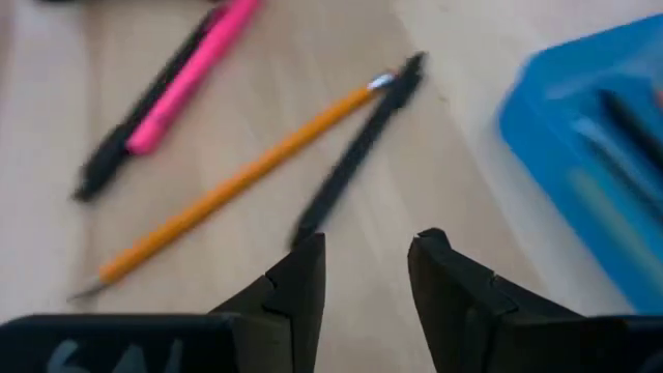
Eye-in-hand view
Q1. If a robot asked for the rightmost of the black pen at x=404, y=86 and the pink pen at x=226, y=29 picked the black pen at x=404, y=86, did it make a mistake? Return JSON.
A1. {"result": "no"}

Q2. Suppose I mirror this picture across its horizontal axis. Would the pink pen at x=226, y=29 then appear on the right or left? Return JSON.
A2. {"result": "left"}

